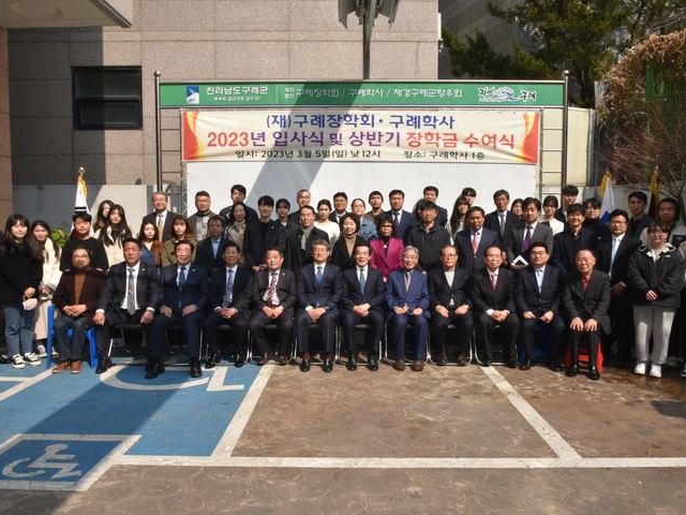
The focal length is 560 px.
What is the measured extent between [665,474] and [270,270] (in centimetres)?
414

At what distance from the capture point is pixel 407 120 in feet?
25.9

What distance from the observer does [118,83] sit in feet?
36.4

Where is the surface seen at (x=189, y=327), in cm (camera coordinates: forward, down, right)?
(588, 73, -160)

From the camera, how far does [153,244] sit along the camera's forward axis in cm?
685

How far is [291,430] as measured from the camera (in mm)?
4248

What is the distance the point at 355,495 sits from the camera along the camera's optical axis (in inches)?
129

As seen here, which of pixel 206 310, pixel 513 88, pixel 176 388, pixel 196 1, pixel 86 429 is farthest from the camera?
pixel 196 1

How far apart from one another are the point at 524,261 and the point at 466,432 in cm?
288

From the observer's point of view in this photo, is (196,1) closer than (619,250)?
No

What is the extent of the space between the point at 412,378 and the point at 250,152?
413cm

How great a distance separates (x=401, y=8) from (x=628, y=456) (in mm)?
9443

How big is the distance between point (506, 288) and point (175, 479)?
4.02 m

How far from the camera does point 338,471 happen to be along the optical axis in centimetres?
358

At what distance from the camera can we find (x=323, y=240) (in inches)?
246

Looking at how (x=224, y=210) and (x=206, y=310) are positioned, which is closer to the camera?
(x=206, y=310)

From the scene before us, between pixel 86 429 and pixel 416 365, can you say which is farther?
pixel 416 365

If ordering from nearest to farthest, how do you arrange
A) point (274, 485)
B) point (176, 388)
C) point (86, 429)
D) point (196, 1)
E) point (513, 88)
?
point (274, 485) → point (86, 429) → point (176, 388) → point (513, 88) → point (196, 1)

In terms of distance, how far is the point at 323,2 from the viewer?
10.9 metres

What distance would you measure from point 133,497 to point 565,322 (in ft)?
14.6

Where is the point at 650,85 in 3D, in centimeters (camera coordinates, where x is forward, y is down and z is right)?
(1054, -323, 577)

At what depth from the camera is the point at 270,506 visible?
3166 mm

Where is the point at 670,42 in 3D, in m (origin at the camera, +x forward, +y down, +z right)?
(10.19, -3.90, 5.94)
